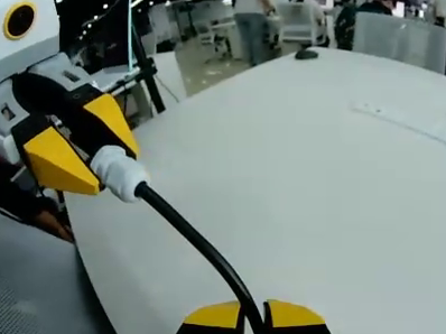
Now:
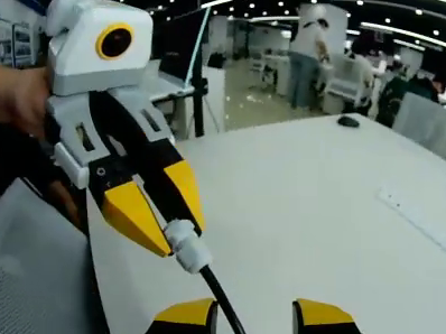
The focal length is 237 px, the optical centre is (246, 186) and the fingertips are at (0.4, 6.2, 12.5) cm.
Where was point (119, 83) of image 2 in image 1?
[36, 59]
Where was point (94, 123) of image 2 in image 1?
[16, 98]
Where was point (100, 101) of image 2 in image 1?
[21, 80]
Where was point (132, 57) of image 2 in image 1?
[41, 29]
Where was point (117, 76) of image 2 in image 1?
[32, 52]
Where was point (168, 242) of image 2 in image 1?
[95, 174]
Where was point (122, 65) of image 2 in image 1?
[34, 40]
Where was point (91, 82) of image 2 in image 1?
[9, 66]
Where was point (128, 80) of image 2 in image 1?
[44, 53]
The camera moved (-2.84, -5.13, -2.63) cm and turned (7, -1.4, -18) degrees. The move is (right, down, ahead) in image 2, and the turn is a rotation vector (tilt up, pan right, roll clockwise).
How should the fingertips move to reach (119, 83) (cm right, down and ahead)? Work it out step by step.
Same point in image 1: (36, 59)
Lens distortion: too large to triangulate
Depth: about 15.4 cm
Right of the camera: about -10.0 cm
Down from the camera: about -8.1 cm
Offset = (right, down, depth) - fingertips = (-10.0, -8.1, 15.4) - (0.4, 6.2, 12.5) = (-10.4, -14.3, 2.9) cm
Would the fingertips close on that exact spot? no
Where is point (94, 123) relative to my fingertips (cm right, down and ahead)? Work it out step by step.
Same point in image 1: (16, 98)
Lens distortion: too large to triangulate
Depth: about 13.8 cm
Right of the camera: about -10.7 cm
Down from the camera: about -4.4 cm
Offset = (right, down, depth) - fingertips = (-10.7, -4.4, 13.8) - (0.4, 6.2, 12.5) = (-11.1, -10.6, 1.3) cm
Would the fingertips close on that exact spot? no
